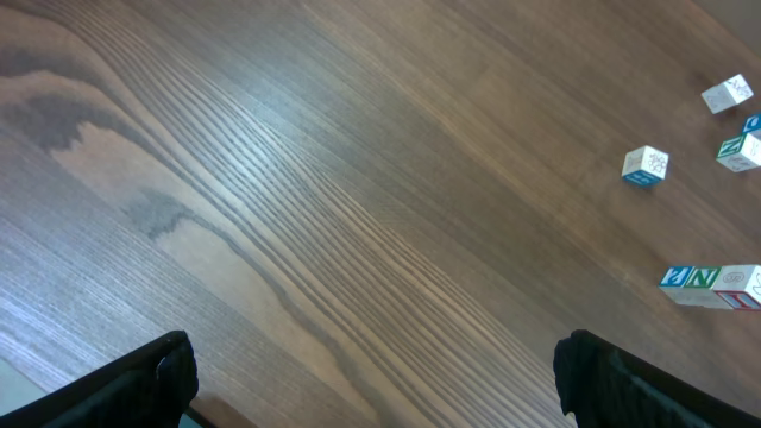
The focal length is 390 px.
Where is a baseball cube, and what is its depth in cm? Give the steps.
Pixel: (646, 162)
Endpoints: (641, 186), (649, 146)
Size in the image = sqrt((649 - 641)**2 + (186 - 146)**2) = 41 px
Actual size ~ 4.5 cm
Distance from the camera = focal length * actual size / size in the image = 390 * 4.5 / 41 = 42.8 cm
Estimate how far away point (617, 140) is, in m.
0.450
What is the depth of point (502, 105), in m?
0.434
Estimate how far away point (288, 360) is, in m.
0.350
